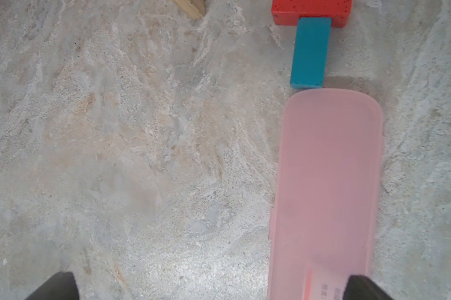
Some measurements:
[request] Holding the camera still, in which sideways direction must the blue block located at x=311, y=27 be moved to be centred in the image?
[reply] Left
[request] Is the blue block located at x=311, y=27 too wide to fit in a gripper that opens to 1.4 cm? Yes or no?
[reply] Yes
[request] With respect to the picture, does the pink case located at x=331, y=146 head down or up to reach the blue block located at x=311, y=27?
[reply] Up
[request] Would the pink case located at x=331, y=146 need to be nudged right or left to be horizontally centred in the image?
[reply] Left
